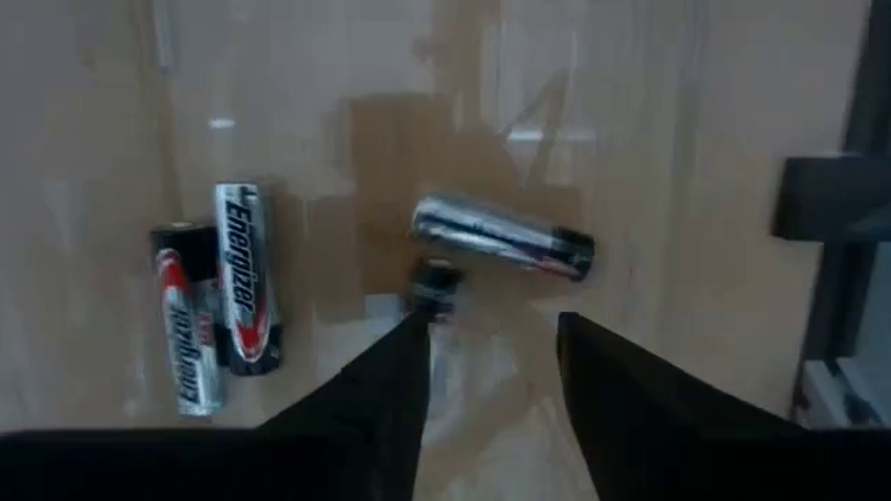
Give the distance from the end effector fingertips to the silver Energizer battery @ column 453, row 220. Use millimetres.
Roughly 32 millimeters.
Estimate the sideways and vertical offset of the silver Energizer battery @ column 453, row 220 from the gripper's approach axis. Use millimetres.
Left 9 millimeters and up 22 millimeters.
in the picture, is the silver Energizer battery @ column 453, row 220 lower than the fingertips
No.
